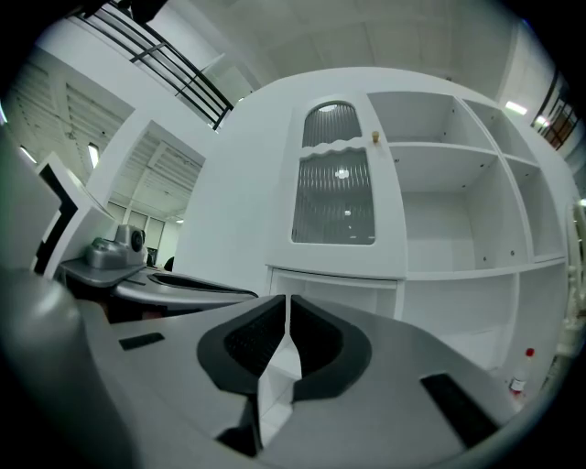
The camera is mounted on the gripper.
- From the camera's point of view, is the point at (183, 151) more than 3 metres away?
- No.
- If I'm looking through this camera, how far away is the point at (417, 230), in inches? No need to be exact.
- Approx. 16 inches.
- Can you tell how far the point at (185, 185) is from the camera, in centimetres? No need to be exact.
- Approx. 225 centimetres.
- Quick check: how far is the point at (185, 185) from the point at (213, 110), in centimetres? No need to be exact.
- Approx. 148 centimetres.
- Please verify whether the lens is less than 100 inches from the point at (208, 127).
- Yes.
